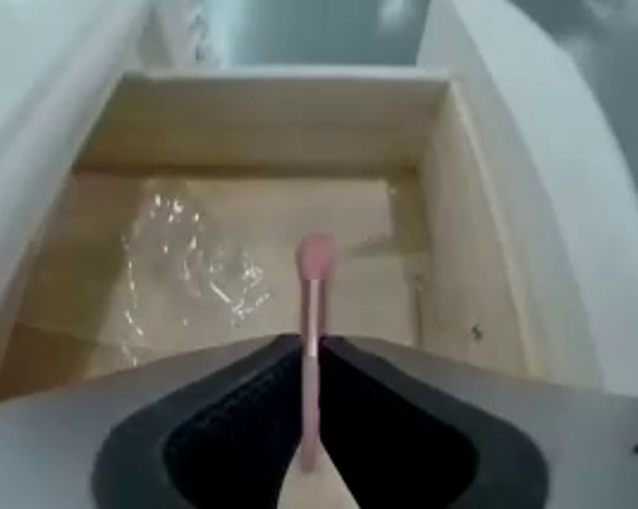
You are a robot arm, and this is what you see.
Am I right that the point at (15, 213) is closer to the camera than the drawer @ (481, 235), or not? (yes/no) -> yes
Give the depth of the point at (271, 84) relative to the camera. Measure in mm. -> Close to 171 millimetres.
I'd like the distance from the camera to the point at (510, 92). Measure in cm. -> It's about 13.0 centimetres away.
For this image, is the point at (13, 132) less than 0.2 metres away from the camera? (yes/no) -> yes
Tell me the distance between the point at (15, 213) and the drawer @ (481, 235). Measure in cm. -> The distance is about 16.6 centimetres.
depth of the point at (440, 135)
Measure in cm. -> 18.7 centimetres or so.
